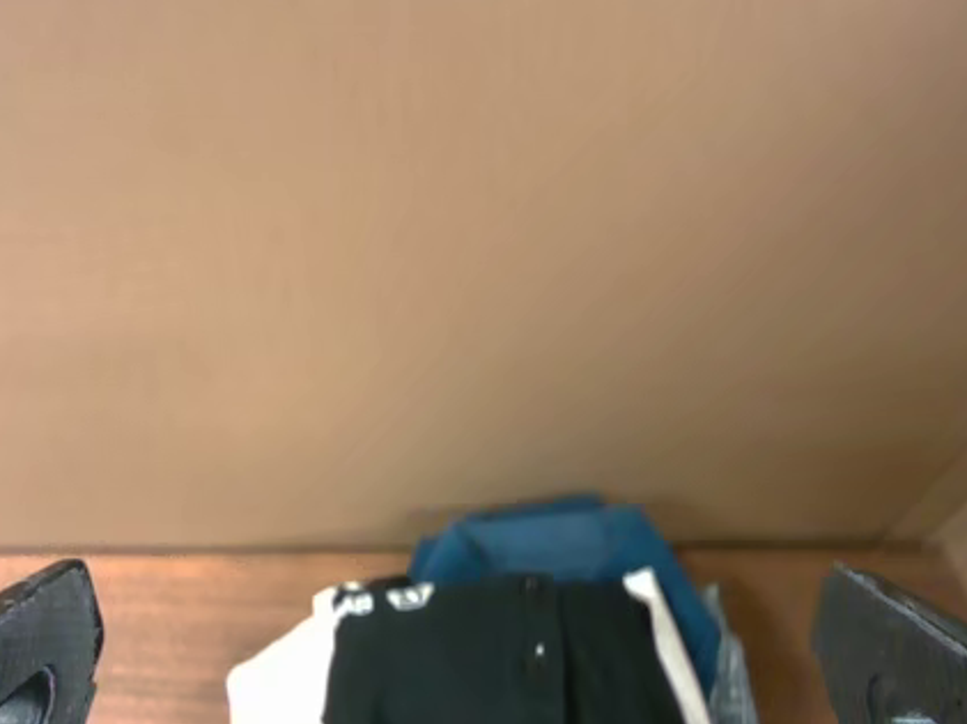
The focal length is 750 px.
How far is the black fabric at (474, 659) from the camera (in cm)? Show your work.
Physical size ~ 15.6 cm
Edge pixels: (334, 659), (658, 659)
Apparent size = 658 - 334 = 324 px
Distance from the camera = focal length * physical size / apparent size = 750 * 15.6 / 324 = 36.1 cm
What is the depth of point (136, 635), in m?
0.502
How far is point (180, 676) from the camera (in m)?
0.482
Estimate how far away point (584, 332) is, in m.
0.389
